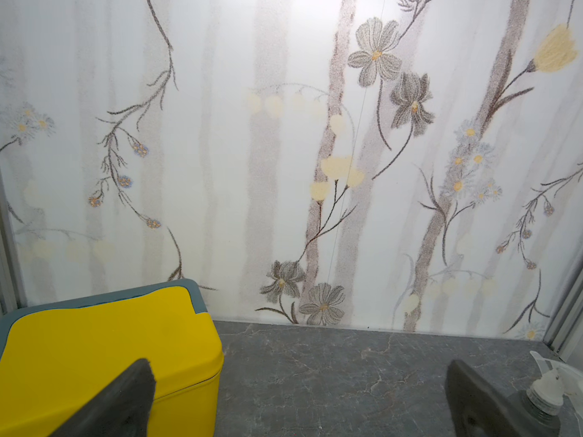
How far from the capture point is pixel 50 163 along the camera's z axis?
47.9 centimetres

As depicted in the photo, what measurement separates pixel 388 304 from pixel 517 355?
11.74 inches

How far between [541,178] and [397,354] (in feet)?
1.47

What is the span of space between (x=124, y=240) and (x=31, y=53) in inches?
11.59

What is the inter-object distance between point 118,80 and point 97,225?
239 mm

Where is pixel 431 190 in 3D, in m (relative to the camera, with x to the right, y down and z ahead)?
(0.282, -0.053, 0.554)

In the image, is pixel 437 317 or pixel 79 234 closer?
pixel 79 234

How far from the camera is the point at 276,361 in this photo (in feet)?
1.65

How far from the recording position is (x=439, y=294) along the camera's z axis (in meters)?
0.63

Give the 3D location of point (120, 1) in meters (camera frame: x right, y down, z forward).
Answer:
(-0.244, -0.291, 0.411)

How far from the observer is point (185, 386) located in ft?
0.99

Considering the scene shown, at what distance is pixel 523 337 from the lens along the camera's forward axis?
685 mm

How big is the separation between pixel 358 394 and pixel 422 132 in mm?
446

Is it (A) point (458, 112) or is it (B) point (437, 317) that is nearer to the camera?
(A) point (458, 112)

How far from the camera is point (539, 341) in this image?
0.66 metres

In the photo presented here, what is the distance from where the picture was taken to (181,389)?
300mm

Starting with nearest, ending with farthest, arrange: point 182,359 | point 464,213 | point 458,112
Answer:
point 182,359
point 458,112
point 464,213

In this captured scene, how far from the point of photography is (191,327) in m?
0.34

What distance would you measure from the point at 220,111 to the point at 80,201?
0.28 m

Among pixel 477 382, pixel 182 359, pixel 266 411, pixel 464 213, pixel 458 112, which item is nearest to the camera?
pixel 477 382

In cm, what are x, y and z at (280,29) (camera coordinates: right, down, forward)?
(-1.6, -27.7, 44.0)

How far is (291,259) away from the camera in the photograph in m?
0.58
